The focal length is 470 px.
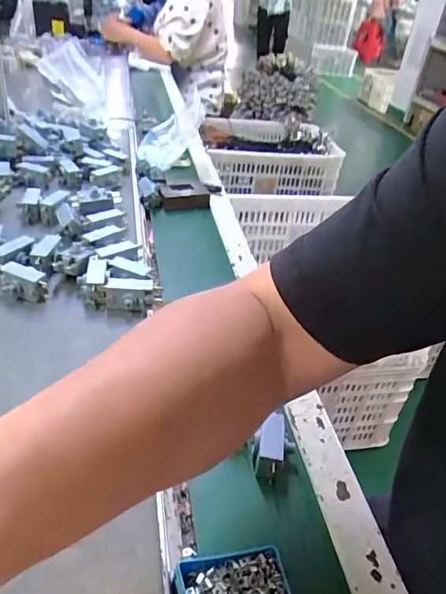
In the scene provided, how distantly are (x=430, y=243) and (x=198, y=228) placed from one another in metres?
0.520

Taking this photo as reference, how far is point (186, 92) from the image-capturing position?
183.1cm

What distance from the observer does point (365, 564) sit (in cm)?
34.0

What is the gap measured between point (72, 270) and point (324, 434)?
304 millimetres

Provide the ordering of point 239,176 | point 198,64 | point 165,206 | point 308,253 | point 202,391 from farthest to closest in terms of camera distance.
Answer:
point 198,64
point 239,176
point 165,206
point 308,253
point 202,391

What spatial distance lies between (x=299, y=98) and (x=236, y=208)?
1761mm

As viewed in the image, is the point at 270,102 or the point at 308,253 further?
the point at 270,102

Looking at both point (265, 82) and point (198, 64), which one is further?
point (265, 82)

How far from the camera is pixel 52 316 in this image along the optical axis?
1.558ft

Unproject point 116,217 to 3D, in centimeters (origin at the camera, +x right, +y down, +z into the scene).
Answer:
(-13.6, -10.2, 60.4)

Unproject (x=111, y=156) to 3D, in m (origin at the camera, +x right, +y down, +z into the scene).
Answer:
(-0.180, -0.227, 0.765)

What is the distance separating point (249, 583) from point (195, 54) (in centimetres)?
184.8

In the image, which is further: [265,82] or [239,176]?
[265,82]

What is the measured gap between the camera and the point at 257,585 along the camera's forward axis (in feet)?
0.987

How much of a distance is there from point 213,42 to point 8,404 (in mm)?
1784

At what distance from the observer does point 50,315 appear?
47.6cm

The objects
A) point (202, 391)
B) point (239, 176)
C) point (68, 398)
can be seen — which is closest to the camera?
point (68, 398)

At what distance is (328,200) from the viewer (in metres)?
1.228

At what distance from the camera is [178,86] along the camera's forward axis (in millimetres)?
1787

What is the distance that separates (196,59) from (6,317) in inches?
63.86

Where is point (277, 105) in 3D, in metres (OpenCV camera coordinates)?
(0.304, -1.061, 2.635)

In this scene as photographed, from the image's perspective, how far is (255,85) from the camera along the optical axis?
2.631 m

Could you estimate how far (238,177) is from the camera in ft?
4.949
